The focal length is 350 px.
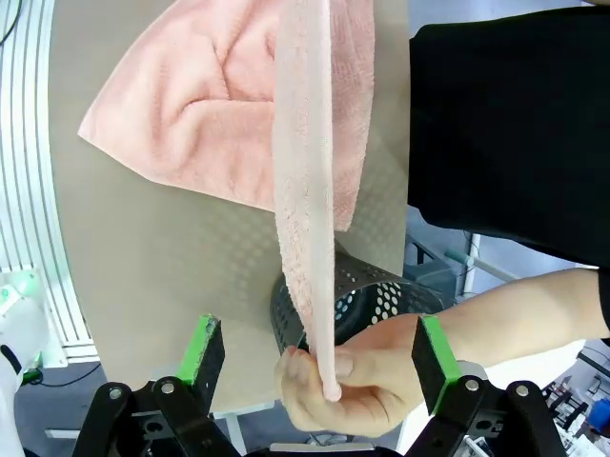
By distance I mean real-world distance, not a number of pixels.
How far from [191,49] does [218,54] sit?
4.3 centimetres

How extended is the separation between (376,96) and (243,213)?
30.0cm

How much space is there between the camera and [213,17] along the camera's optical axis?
0.428 metres

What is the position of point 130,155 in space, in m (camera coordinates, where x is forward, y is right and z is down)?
(0.447, -0.256, -0.115)

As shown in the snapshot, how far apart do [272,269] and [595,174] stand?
19.75 inches

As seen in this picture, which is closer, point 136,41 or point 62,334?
point 136,41

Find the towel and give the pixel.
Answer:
(305,190)

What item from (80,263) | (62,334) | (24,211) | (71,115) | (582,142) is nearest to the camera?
(582,142)

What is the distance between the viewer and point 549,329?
31.1cm

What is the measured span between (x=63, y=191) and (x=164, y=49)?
25.9 centimetres

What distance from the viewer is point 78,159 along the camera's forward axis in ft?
1.384

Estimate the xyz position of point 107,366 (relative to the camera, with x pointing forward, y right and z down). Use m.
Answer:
(0.520, -0.361, 0.237)

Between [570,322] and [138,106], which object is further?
[138,106]

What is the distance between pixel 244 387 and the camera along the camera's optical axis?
62.6cm

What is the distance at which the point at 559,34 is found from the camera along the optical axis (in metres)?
0.301

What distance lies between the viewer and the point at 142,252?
493 mm

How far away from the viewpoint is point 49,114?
38.4 cm

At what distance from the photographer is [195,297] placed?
0.544 metres
